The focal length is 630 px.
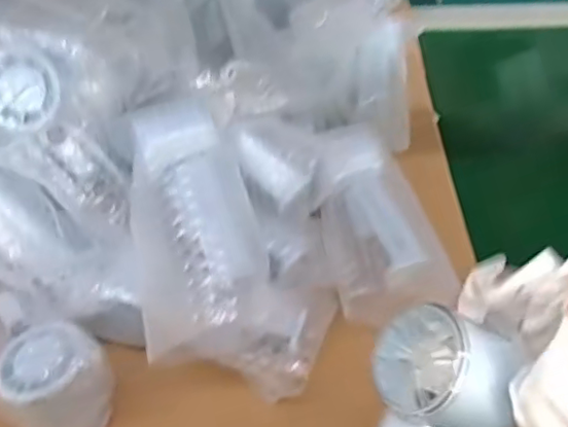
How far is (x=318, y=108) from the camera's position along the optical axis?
1.839 ft

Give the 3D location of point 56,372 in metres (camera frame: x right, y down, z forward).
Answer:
(-0.137, 0.096, 0.396)

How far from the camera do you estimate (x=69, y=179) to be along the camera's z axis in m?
0.46

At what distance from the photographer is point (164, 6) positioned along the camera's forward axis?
20.14 inches

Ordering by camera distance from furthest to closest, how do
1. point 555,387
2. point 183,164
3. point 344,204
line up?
point 344,204 > point 183,164 > point 555,387

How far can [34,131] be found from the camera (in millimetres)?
444

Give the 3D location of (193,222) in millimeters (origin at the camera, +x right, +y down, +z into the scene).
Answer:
(-58, 6, 414)

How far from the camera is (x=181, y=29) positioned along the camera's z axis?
515 millimetres

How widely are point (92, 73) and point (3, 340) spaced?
19.4 centimetres

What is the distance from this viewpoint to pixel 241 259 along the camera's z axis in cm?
46.4

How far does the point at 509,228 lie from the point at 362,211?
93.4cm

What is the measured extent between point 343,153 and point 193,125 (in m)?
0.13

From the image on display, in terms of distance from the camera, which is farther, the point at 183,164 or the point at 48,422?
the point at 183,164

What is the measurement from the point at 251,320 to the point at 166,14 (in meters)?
0.25

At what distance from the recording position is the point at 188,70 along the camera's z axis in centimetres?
51.2

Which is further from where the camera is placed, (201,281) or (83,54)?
(83,54)

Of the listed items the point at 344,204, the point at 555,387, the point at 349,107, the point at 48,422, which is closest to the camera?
the point at 555,387

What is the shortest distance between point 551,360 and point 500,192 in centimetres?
110.7

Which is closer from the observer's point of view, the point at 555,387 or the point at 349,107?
the point at 555,387

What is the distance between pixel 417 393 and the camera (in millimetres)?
302

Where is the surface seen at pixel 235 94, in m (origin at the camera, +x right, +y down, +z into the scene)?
(-0.039, -0.097, 0.514)

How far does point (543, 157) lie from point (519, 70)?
0.33 metres

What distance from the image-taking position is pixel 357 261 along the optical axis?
0.45 m
